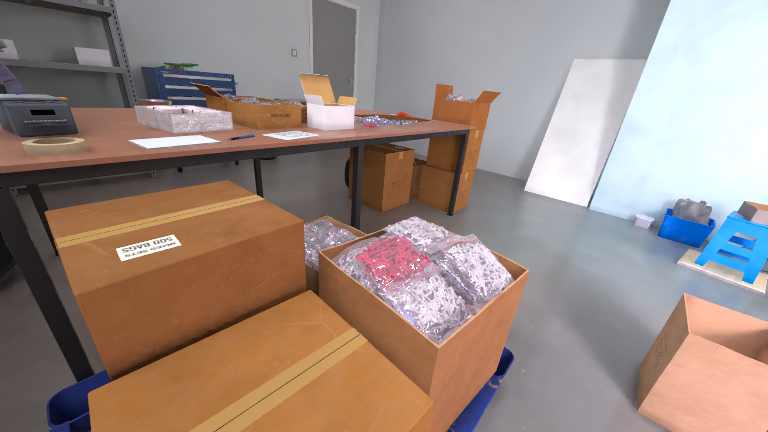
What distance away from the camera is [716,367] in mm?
854

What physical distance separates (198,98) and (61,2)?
3.200 ft

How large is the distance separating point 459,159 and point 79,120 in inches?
85.44

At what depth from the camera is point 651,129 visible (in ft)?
8.253

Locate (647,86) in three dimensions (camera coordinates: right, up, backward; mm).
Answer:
(2234, 1098, -2466)

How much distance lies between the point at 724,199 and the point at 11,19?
5.708 metres

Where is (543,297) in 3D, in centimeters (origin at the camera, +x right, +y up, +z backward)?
(86.4, -44.2, -157.6)

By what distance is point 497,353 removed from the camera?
883mm

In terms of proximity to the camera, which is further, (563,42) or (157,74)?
(563,42)

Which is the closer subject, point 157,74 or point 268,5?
point 157,74

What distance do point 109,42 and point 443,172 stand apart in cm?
319.1

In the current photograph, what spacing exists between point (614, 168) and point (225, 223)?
332.2cm

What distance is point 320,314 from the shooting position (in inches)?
25.36

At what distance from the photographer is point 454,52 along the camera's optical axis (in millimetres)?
4037

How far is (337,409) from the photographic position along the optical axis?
45.9 cm

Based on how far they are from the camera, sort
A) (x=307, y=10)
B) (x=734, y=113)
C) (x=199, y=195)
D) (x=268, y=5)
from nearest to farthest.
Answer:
(x=199, y=195)
(x=734, y=113)
(x=268, y=5)
(x=307, y=10)

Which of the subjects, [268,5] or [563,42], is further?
[268,5]

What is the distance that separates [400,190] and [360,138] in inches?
47.91

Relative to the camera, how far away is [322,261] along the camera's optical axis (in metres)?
0.801

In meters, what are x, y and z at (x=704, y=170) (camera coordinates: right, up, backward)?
(2.611, 0.371, -2.370)

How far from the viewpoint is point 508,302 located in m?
0.775

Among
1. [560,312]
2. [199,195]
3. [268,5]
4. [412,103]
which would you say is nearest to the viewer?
[199,195]

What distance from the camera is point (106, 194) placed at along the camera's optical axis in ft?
7.746
